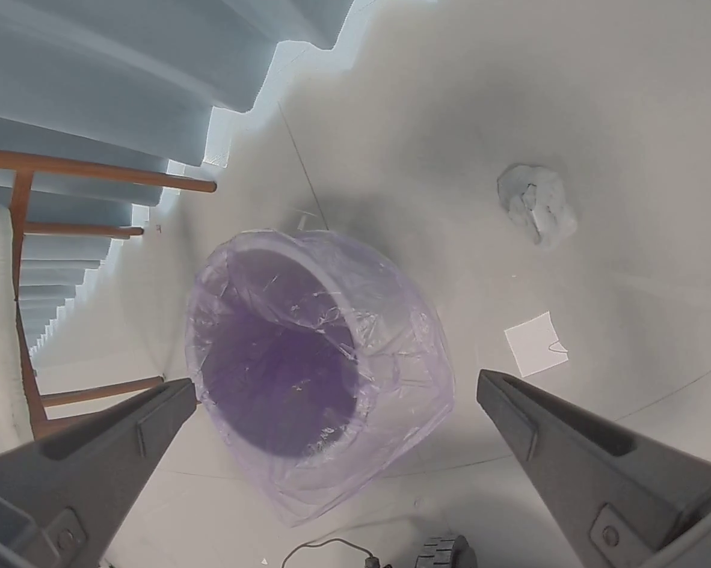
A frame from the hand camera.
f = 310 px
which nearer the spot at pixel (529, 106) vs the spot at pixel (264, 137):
the spot at pixel (529, 106)
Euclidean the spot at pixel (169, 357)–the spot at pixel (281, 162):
59.0 cm
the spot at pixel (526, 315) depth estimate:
38.5 cm
